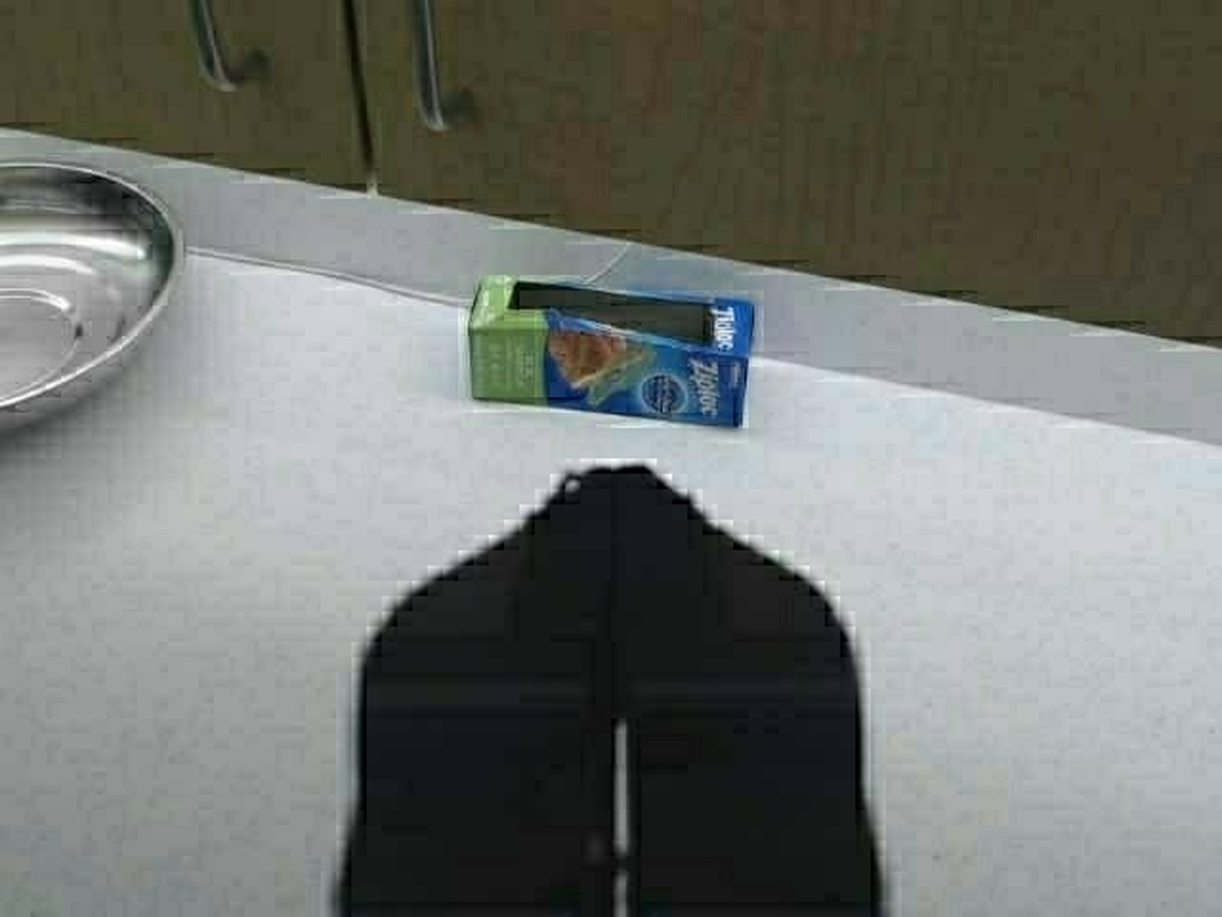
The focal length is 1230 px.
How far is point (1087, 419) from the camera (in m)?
0.762
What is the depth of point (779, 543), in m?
0.704
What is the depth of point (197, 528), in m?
0.693
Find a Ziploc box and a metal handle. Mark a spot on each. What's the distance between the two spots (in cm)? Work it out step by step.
Ziploc box: at (562, 344), depth ≈ 74.4 cm
Metal handle: at (222, 77), depth ≈ 38.7 cm
Gap across the image ≈ 10.0 cm
Depth gap = 74.4 - 38.7 = 35.7 cm
Total distance = √(gap across the image² + depth gap²) = √(10.0² + 35.7²) = 37.1 cm
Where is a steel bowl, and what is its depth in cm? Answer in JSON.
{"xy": [90, 247], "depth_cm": 81.9}
